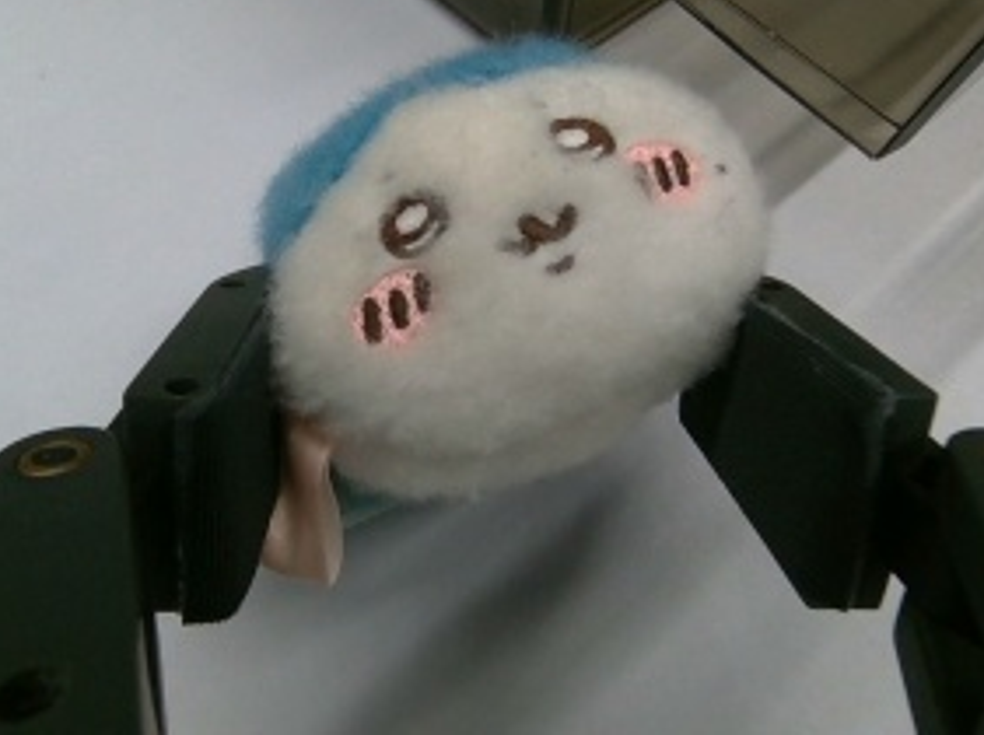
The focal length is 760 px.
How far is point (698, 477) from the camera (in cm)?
12.3
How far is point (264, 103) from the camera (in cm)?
16.2
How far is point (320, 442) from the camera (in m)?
0.087
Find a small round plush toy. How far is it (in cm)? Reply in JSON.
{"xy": [516, 267], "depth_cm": 8.2}
